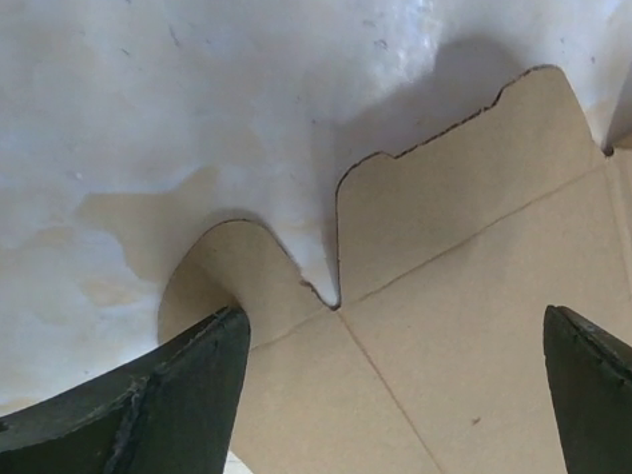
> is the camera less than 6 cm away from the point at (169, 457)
no
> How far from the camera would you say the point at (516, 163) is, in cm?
15.4
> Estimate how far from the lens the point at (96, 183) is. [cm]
13.4
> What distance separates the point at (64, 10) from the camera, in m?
0.117
